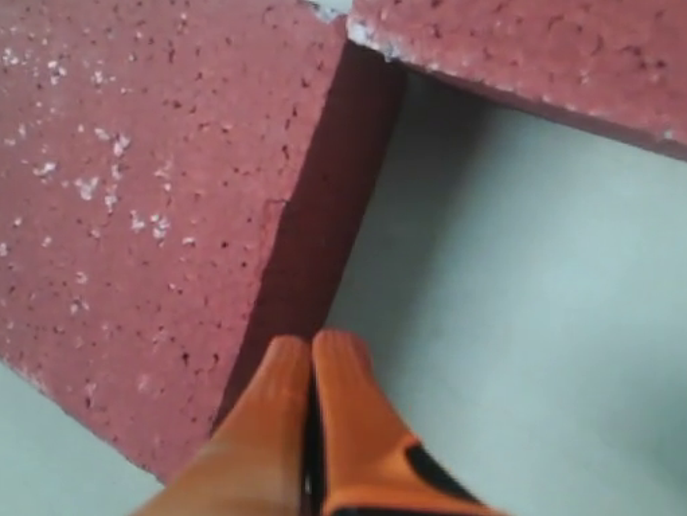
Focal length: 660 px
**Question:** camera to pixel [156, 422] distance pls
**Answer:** 161 millimeters

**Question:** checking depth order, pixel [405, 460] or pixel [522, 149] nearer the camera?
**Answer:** Pixel [405, 460]

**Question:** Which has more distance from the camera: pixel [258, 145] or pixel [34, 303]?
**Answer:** Pixel [34, 303]

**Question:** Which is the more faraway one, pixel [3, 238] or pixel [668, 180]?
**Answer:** Pixel [3, 238]

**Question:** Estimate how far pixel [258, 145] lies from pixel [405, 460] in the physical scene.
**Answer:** 84 millimeters

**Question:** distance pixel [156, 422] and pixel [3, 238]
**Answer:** 70 millimeters

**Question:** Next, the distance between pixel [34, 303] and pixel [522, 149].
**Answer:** 133 millimeters

